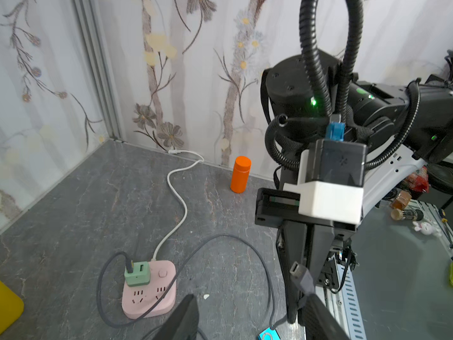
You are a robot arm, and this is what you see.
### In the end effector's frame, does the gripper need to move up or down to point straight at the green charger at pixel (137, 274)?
down

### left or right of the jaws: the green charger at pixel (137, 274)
left

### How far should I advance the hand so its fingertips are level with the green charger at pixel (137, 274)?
about 227 millimetres

